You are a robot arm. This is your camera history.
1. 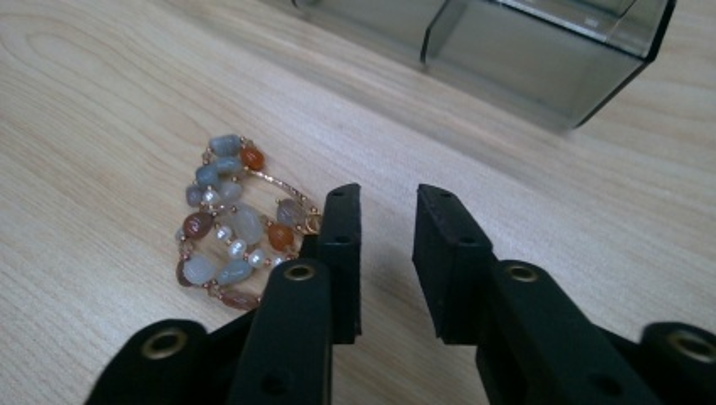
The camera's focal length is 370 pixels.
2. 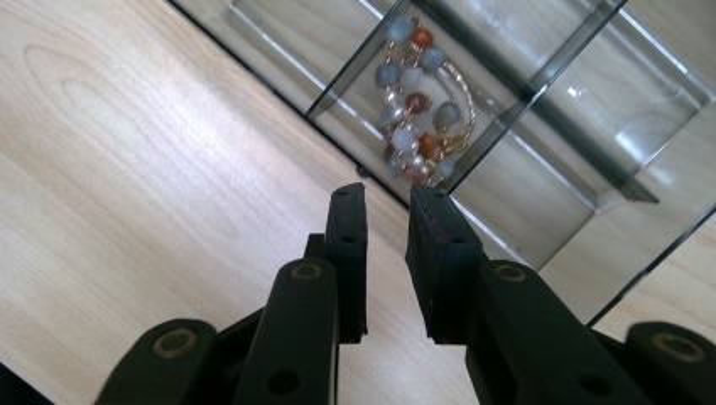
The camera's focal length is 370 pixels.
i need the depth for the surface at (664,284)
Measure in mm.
Approximately 161mm
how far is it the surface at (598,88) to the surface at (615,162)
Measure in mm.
Approximately 32mm
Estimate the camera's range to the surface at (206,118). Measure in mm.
Approximately 163mm
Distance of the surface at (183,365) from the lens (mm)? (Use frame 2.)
Approximately 52mm
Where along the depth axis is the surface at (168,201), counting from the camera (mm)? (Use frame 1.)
Approximately 130mm
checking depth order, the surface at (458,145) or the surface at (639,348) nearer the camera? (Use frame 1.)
The surface at (639,348)
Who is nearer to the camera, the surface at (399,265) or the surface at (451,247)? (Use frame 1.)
The surface at (451,247)
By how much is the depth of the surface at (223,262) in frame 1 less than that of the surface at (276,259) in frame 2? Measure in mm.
53mm
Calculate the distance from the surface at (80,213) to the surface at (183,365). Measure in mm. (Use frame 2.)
Approximately 162mm
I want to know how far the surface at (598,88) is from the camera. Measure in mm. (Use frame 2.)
Approximately 151mm
